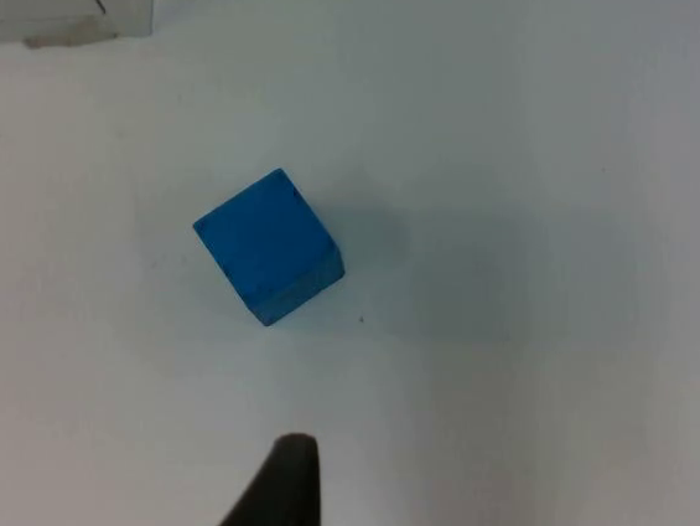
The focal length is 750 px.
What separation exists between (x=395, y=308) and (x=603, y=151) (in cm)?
13.5

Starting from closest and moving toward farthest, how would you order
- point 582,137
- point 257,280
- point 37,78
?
1. point 257,280
2. point 582,137
3. point 37,78

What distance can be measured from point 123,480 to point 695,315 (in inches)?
11.32

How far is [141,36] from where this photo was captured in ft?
1.41

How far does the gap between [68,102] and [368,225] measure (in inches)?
7.12

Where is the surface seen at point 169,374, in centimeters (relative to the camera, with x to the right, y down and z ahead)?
(-9.0, 5.6, 37.7)

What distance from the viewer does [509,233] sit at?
0.39 meters

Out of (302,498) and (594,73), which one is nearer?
(302,498)

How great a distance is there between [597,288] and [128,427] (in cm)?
24.1

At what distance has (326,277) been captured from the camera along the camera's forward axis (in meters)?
0.36

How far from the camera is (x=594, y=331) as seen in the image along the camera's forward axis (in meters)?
0.37

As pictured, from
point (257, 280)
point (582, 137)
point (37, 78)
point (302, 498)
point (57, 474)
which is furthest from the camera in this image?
point (37, 78)

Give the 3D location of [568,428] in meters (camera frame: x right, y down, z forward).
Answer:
(0.103, 0.078, 0.357)

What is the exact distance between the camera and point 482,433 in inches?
14.12

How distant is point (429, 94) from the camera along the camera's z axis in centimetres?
40.9

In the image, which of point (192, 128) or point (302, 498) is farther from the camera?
point (192, 128)

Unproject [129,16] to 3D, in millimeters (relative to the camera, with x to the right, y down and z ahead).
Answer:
(-118, -131, 411)

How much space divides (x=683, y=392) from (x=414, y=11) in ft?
0.80

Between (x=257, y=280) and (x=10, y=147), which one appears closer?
(x=257, y=280)

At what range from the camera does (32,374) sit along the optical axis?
38.2cm

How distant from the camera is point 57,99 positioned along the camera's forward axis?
423 millimetres

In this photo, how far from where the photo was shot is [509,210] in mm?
388

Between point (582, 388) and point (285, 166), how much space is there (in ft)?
0.62
